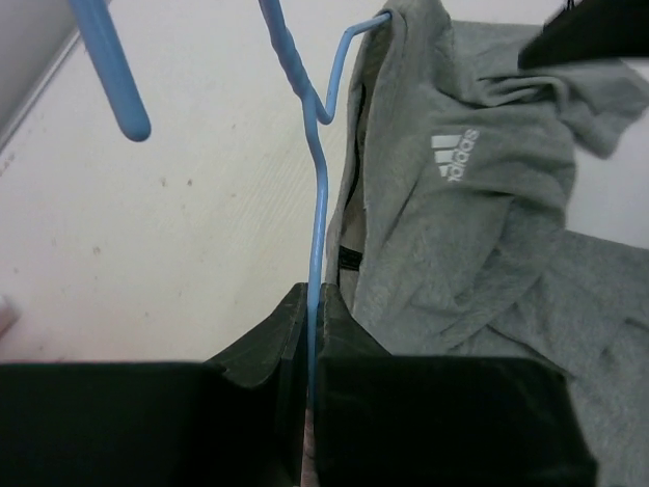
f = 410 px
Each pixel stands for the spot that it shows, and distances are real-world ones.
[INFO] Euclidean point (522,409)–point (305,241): 0.330 m
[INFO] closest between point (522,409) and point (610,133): point (522,409)
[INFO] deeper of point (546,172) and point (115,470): point (546,172)
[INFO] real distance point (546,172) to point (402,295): 0.157 m
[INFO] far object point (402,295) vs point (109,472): point (402,295)
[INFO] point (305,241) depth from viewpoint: 0.360 m
